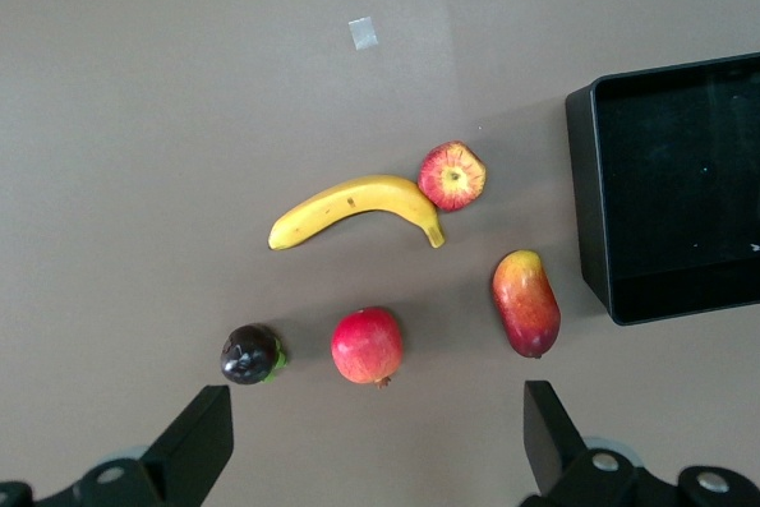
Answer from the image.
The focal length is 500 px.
A gripper heading camera-right to come level with the apple halts here. Which error is this, overshot or stopped short?
stopped short

To start with the leftmost of the two items in the image, which should the arm pick up, the oval red-yellow fruit at column 525, row 302 or the curved yellow banana?
the curved yellow banana

To put a marker next to the curved yellow banana on the side farthest from the oval red-yellow fruit at column 525, row 302, should it go on the right or left of the curved yellow banana in the photo?
left

Which side of the small dark fruit at column 250, row 354, left or right as the camera sees it, would you poke so that it slides closer to the apple?
left

